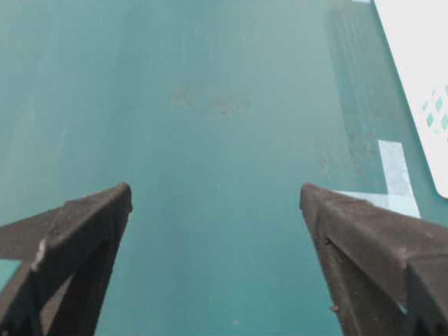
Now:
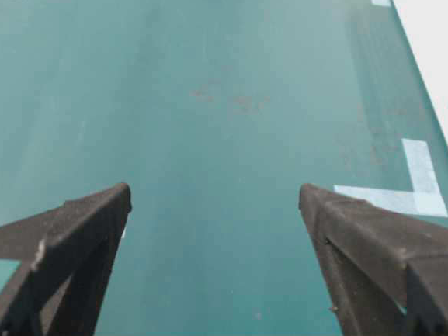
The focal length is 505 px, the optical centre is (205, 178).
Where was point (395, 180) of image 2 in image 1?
[370, 183]
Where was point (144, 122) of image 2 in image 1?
[124, 127]
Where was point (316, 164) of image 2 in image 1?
[293, 168]
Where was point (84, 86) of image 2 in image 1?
[64, 90]
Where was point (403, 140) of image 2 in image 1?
[378, 141]
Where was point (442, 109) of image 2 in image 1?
[417, 110]
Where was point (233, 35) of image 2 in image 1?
[213, 35]
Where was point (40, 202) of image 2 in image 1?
[22, 210]
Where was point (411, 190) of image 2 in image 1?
[386, 193]
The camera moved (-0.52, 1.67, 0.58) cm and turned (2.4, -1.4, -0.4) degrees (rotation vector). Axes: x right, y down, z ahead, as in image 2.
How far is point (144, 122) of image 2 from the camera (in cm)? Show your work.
In image 1: (124, 127)
Lens distortion: small
With the camera's turn undone = (124, 127) rotated by (-2.4, 1.4, 0.4) degrees = (137, 148)
Shift in y = 148 - 122 = 26 px
Pixels from centre = 148 - 178 = -30 px
Depth = (focal length * move down - pixels from centre * move ahead) / shift = (505 * 1.67 - (-30) * 0.58) / 26 = (843.35 - (-17.4)) / 26 = 860.75 / 26 = 33.1 cm
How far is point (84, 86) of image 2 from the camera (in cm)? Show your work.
In image 1: (64, 90)
Lens distortion: small
With the camera's turn undone = (64, 90) rotated by (-2.4, 1.4, 0.4) degrees = (79, 111)
Shift in y = 111 - 86 = 25 px
Pixels from centre = 111 - 178 = -67 px
Depth = (focal length * move down - pixels from centre * move ahead) / shift = (505 * 1.67 - (-67) * 0.58) / 25 = (843.35 - (-38.86)) / 25 = 882.21 / 25 = 35.3 cm
